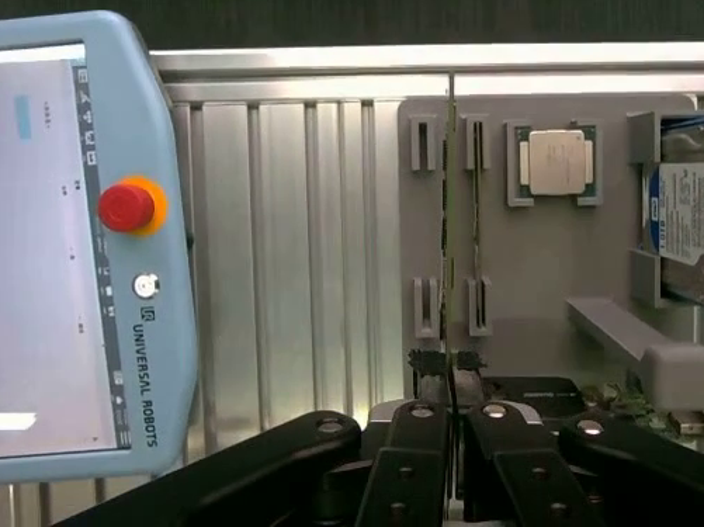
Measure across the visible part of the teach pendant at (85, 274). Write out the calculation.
Real size ~ 29.6 cm
Edges: (85, 11), (85, 478)
Apparent size = 478 - 11 = 467 px
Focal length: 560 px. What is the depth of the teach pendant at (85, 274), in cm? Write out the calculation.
Depth = focal length * real size / apparent size = 560 * 29.6 / 467 = 35.5 cm
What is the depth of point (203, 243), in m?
0.387
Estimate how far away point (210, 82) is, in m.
0.388
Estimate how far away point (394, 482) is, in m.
0.080
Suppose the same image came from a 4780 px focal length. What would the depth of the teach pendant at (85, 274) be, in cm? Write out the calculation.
Depth = focal length * real size / apparent size = 4780 * 29.6 / 467 = 303.0 cm
